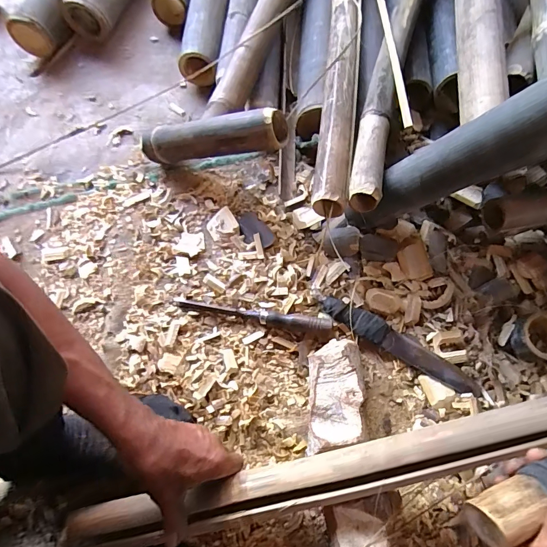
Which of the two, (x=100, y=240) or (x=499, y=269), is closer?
(x=499, y=269)

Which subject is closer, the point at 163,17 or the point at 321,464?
the point at 321,464

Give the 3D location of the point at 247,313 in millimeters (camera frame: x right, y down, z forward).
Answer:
(-35, 63, 584)

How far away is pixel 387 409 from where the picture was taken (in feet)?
1.692

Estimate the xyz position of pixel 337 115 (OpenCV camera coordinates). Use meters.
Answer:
(0.100, -0.234, 0.574)

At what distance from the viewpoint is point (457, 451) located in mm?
388

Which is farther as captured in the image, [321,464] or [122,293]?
[122,293]

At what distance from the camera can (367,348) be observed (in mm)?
554

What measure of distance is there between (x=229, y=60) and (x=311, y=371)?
54.0 centimetres

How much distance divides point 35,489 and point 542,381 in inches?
27.38

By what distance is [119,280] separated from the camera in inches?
24.61

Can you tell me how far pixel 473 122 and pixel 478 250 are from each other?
23.7 centimetres

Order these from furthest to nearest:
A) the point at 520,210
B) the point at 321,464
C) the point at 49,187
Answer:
the point at 49,187 → the point at 520,210 → the point at 321,464

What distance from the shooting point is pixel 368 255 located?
599 mm

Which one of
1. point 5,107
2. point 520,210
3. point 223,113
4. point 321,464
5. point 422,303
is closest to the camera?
point 321,464

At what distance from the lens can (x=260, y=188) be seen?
68.4 centimetres

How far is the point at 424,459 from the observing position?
39.3 cm

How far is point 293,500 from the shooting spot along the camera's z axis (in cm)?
41.3

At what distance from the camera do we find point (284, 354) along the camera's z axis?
1.828 ft

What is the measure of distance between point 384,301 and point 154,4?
2.506 feet

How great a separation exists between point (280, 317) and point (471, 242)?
34.6cm

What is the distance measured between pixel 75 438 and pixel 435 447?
42.0cm

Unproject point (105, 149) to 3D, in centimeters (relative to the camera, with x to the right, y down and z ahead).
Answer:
(-29.9, -22.3, 75.6)
